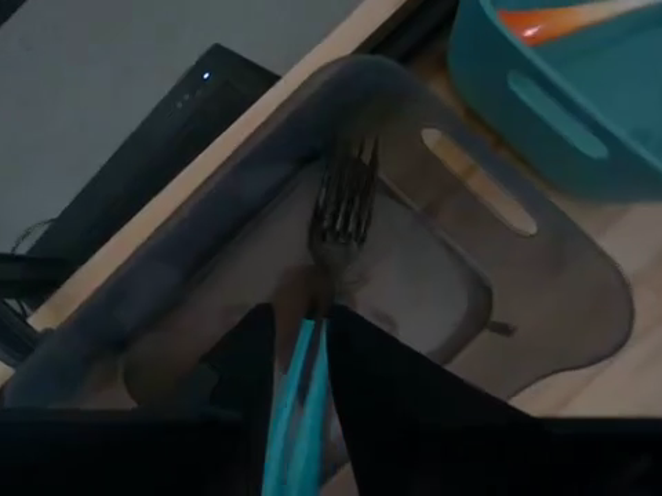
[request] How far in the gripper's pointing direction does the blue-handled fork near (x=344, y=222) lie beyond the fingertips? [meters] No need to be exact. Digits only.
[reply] 0.12
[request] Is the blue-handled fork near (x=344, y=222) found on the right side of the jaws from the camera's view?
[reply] Yes
